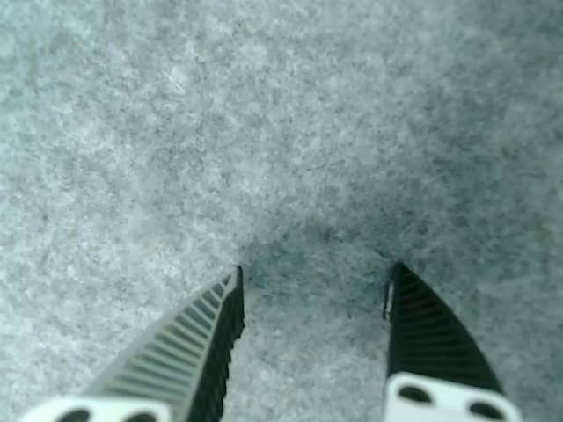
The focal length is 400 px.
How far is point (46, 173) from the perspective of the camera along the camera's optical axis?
12.1 centimetres

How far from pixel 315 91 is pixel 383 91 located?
0.060 feet

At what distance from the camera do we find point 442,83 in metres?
0.11

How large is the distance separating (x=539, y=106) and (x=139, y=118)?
0.11 m

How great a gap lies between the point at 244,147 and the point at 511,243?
8.1 cm

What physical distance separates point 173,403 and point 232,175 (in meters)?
0.06

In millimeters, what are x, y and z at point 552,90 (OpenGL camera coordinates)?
(73, 30, -104)

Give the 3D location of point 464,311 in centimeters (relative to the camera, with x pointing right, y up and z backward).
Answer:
(5.9, -3.2, -12.2)

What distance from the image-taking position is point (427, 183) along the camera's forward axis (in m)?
0.11

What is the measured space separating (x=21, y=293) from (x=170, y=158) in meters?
0.07

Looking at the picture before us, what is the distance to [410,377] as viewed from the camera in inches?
2.95

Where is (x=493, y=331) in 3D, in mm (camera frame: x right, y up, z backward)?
(68, -38, -123)

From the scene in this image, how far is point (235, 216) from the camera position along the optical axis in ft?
0.39

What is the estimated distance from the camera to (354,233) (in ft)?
0.39

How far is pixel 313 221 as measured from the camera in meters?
0.12

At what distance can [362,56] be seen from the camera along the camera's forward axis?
10.5cm

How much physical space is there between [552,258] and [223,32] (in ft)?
0.37

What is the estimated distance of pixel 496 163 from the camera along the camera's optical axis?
110 mm
